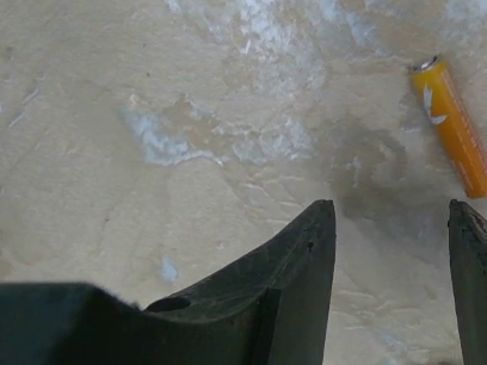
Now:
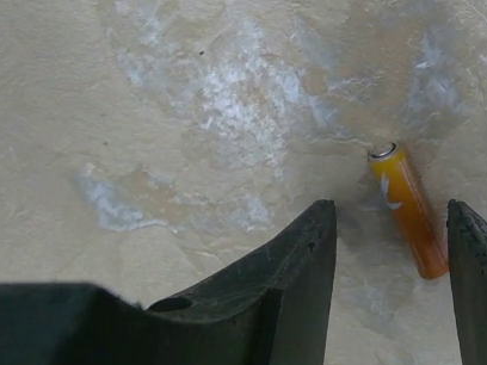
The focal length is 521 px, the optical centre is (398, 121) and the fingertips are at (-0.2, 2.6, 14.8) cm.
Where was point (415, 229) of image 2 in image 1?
[461, 146]
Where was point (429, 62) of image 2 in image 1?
out of view
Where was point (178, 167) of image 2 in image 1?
[219, 96]
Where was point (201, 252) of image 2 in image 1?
[246, 184]
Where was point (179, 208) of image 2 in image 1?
[222, 138]
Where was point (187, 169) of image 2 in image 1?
[229, 98]
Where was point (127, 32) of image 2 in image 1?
out of view
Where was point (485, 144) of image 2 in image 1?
out of view
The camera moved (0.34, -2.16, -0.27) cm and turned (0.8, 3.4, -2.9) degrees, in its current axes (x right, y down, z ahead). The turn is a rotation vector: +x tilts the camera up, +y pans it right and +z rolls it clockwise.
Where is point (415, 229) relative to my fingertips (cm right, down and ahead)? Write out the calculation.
Match in image 1: (461, 146)
Lens distortion: small
Without the rotation = (461, 146) rotated by (-0.8, -3.4, 2.9) degrees = (428, 156)
Shift in y = 156 − 229 = -73 px
Pixels from centre = 156 − 121 = 35 px
Depth = (focal length × move down − pixels from centre × move ahead) / shift = (521 × (-2.16) − 35 × (-0.27)) / (-73) = (-1125.36 − (-9.45)) / (-73) = -1115.91 / (-73) = 15.3 cm
Right of the camera = (x − centre x) × depth / focal length = (415 − 398) × 15.3 / 521 = 0.5 cm
Down from the camera = (y − centre y) × depth / focal length = (229 − 121) × 15.3 / 521 = 3.2 cm
Offset = (right, down, depth) − fingertips = (0.5, 3.2, 15.3) − (-0.2, 2.6, 14.8) = (0.7, 0.6, 0.5) cm
Between the fingers? yes
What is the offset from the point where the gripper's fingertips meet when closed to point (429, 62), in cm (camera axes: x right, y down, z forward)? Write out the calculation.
Match in image 1: out of view, so can't triangulate
Estimated depth ≈ 14.1 cm
Right of the camera = (x − centre x) × depth / focal length = (429 − 398) × 14.1 / 521 = 0.8 cm
Down from the camera = (y − centre y) × depth / focal length = (62 − 121) × 14.1 / 521 = -1.6 cm
Offset = (right, down, depth) − fingertips = (0.8, -1.6, 14.1) − (-0.2, 2.6, 14.8) = (1.0, -4.2, -0.7) cm
Between the fingers? no
